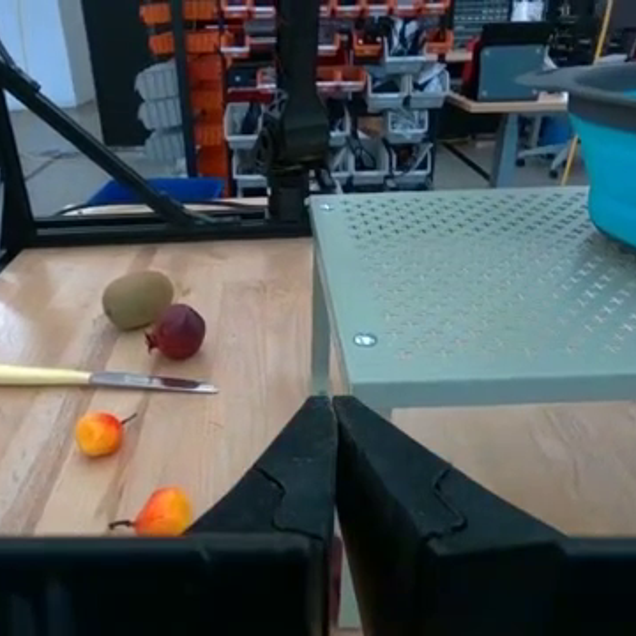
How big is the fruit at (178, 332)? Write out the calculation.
Real span ≈ 4.6 cm
Endpoints: (164, 354), (194, 310)
Span in the image = √((194 − 164)² + (354 − 310)²) = 53 px
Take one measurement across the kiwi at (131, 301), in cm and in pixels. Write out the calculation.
Real span ≈ 6.8 cm
Endpoints: (106, 314), (169, 283)
Span in the image = √((169 − 106)² + (314 − 283)²) = 70 px
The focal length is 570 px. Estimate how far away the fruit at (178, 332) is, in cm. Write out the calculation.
Depth = focal length × real span / span in the image = 570 × 4.6 / 53 = 49.5 cm
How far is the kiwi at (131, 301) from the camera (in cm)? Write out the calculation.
Depth = focal length × real span / span in the image = 570 × 6.8 / 70 = 55.4 cm
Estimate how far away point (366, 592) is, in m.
0.080
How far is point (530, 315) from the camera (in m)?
0.249
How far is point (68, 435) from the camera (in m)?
0.422
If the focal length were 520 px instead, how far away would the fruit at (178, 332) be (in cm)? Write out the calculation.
Depth = focal length × real span / span in the image = 520 × 4.6 / 53 = 45.1 cm
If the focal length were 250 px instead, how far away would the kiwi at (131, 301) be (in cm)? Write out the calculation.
Depth = focal length × real span / span in the image = 250 × 6.8 / 70 = 24.3 cm
